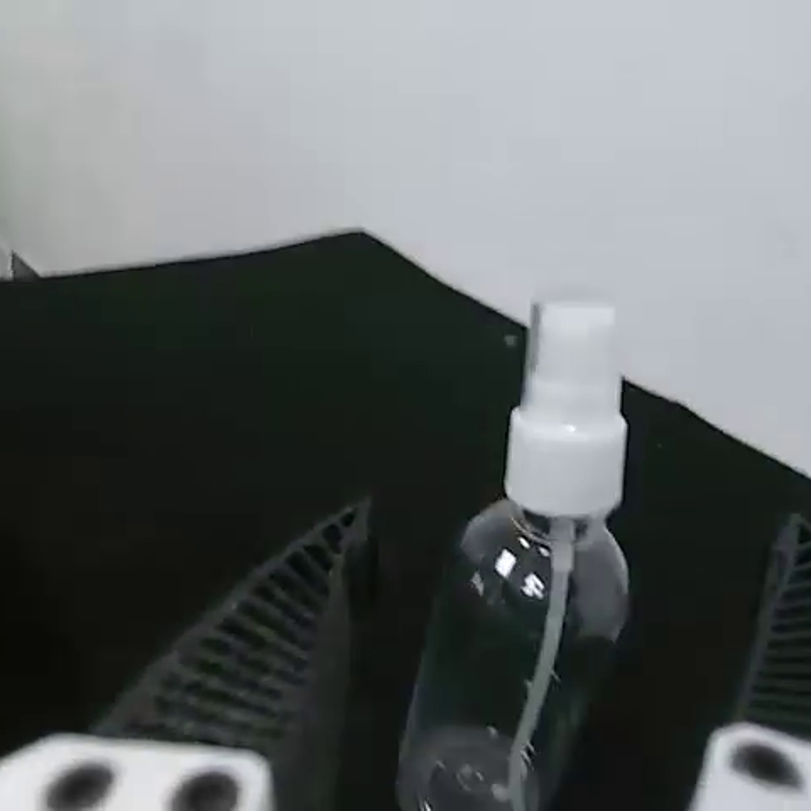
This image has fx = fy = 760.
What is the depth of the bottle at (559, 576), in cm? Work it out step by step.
Actual span: about 3.8 cm
Opposite edges: (460, 542), (627, 599)
Span in pixels = sqrt((627 - 460)^2 + (599 - 542)^2) = 176 px
Distance from the camera = focal length * actual span / span in pixels = 760 * 3.8 / 176 = 16.4 cm
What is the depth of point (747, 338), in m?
0.414
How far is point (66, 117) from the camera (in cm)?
80.6
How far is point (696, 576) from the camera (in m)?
0.298
